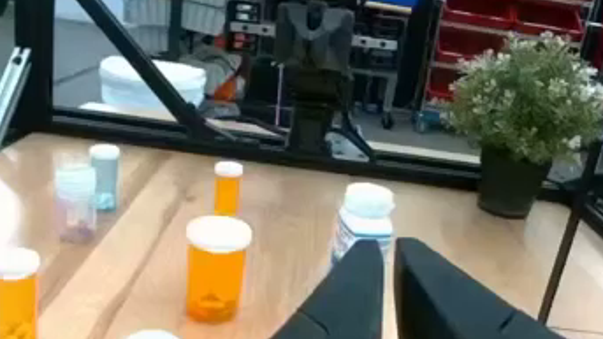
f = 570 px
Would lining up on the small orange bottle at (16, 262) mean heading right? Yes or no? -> no
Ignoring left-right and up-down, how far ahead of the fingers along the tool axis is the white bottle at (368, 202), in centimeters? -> 32.7
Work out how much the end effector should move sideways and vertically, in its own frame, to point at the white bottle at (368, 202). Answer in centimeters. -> 2.0 to the right / 13.8 down
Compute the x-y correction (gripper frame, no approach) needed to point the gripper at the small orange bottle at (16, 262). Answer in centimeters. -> 19.3 to the left / 11.5 down
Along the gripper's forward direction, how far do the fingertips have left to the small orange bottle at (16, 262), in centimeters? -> 19.2
